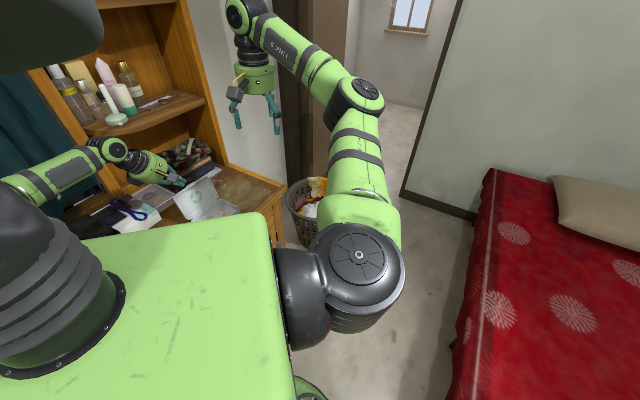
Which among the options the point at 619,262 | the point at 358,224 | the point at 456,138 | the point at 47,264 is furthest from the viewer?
the point at 456,138

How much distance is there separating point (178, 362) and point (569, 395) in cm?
111.2

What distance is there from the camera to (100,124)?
753 millimetres

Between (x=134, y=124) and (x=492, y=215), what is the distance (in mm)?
1535

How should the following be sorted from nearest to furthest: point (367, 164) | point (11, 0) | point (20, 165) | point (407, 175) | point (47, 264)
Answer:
point (11, 0), point (47, 264), point (367, 164), point (20, 165), point (407, 175)

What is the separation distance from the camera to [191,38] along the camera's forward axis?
2.588ft

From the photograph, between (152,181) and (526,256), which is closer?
(152,181)

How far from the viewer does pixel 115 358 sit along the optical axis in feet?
0.50

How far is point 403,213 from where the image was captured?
1992mm

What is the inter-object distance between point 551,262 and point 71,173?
162.6 cm

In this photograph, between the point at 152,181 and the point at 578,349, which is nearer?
the point at 152,181

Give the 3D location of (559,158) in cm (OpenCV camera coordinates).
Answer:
(133.3, -23.1, 143.7)

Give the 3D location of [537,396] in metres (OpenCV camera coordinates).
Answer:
(0.629, 0.569, 0.747)

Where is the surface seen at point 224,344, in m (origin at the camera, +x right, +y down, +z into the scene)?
(-0.059, 0.089, 0.159)

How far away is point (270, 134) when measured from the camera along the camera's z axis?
1691 millimetres

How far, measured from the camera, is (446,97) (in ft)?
5.06

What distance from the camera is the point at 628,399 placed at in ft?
2.45

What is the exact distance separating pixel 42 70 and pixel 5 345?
0.82 m

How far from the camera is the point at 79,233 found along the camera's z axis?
2.469 feet

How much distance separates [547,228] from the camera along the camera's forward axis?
1.23 m

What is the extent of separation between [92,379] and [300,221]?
1352mm

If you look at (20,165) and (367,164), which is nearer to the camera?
(367,164)

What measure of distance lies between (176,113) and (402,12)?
3.19 meters
